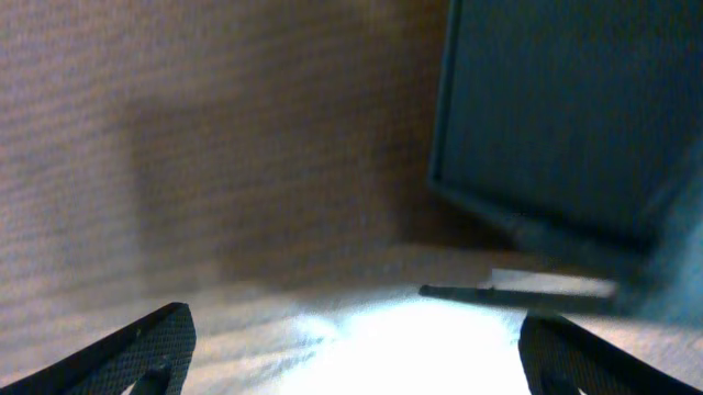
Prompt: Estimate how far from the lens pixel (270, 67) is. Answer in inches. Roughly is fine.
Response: about 4 inches

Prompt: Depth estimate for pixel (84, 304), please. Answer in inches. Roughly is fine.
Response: about 4 inches

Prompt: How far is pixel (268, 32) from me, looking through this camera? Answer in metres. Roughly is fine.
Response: about 0.10 metres

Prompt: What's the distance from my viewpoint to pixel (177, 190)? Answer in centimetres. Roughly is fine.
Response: about 10 centimetres

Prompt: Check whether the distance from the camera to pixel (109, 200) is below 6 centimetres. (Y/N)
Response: N

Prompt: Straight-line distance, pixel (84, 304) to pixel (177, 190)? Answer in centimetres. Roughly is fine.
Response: about 5 centimetres

